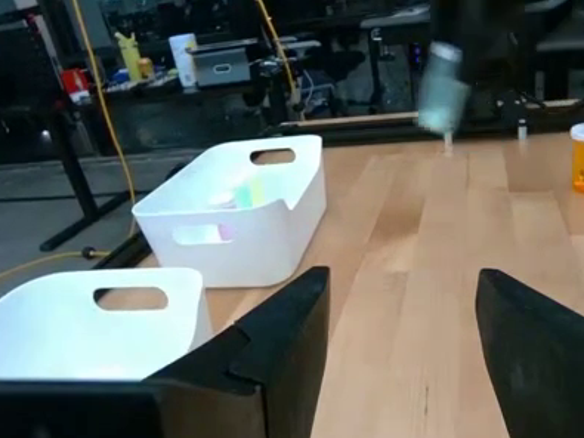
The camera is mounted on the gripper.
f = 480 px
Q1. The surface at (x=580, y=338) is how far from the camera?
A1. About 6.6 centimetres.

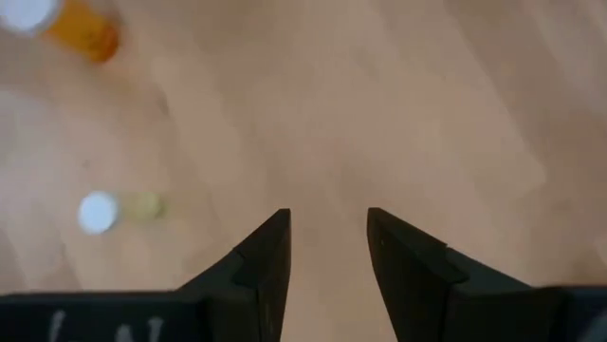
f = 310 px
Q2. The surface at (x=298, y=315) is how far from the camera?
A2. About 23.7 centimetres.

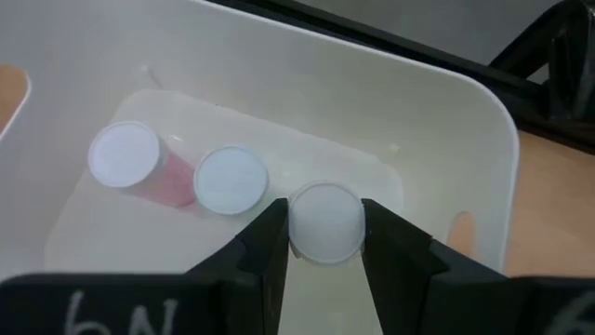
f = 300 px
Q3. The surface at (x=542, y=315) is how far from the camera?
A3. About 3.5 centimetres.

